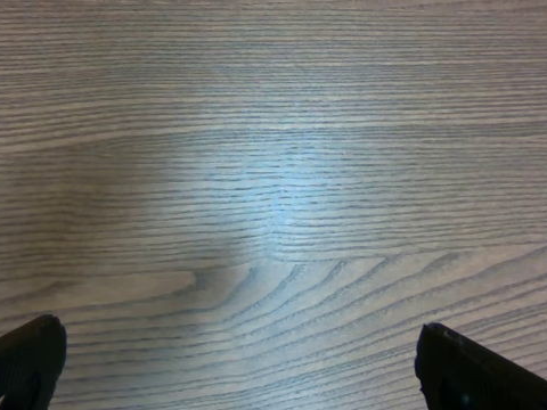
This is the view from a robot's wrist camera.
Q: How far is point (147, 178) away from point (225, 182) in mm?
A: 49 mm
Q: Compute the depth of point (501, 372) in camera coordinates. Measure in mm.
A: 71 mm
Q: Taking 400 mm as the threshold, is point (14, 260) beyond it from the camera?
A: no
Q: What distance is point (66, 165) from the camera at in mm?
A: 215 mm
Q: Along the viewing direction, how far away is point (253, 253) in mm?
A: 241 mm
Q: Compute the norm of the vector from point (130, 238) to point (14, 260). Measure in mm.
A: 69 mm
